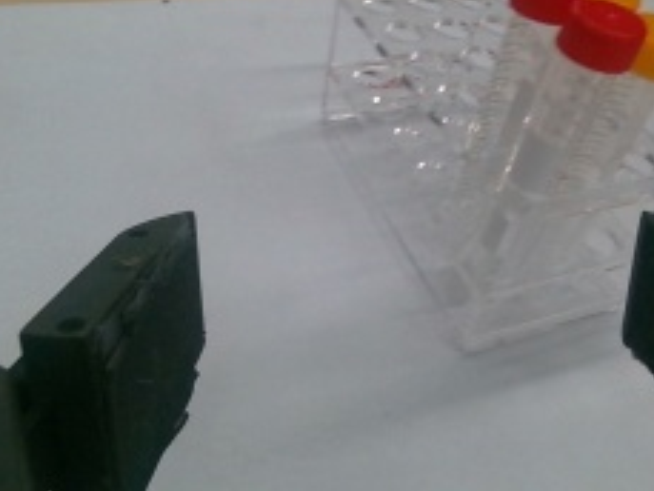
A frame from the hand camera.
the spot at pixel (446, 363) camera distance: 230 millimeters.
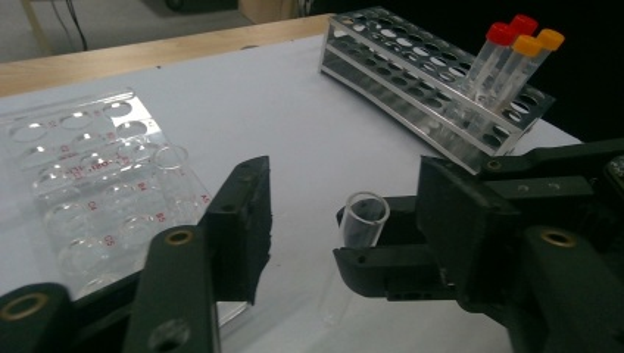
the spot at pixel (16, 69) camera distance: 356 millimeters.
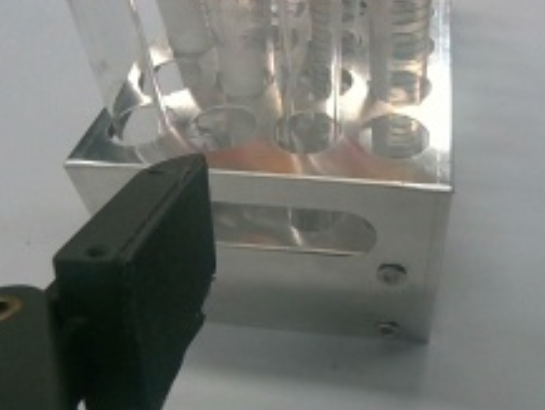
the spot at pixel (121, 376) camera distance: 76 millimeters.
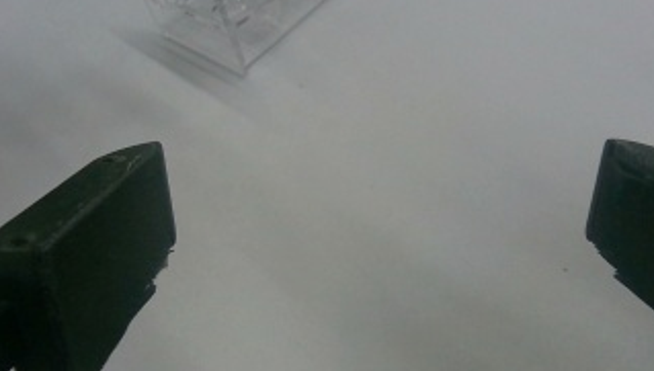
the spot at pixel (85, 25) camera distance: 310 millimeters.
